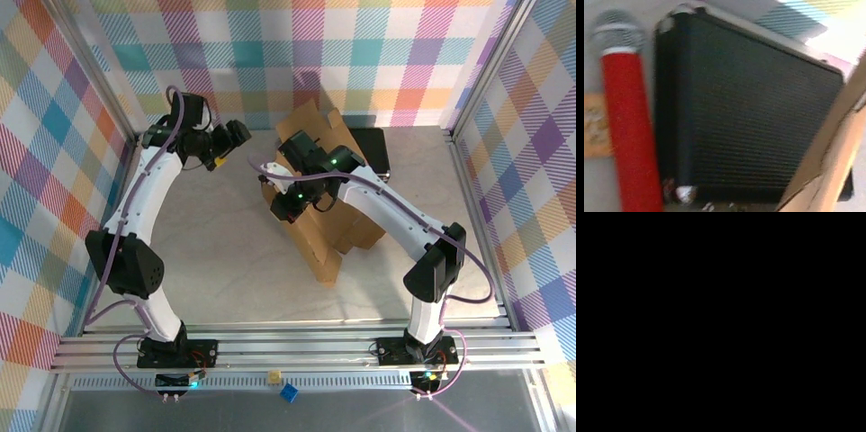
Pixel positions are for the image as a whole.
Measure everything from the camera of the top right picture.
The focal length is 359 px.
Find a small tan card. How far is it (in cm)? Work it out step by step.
Pixel: (589, 125)
Opposite edges: (587, 93), (595, 157)
Span in the image = √((595 - 587)² + (157 - 93)²) = 64 px
Actual span ≈ 6.1 cm
Distance from the camera = focal length × actual span / span in the image = 359 × 6.1 / 64 = 34.2 cm
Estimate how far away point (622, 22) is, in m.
0.331
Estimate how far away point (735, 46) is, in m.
0.402
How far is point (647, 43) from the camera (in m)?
0.398
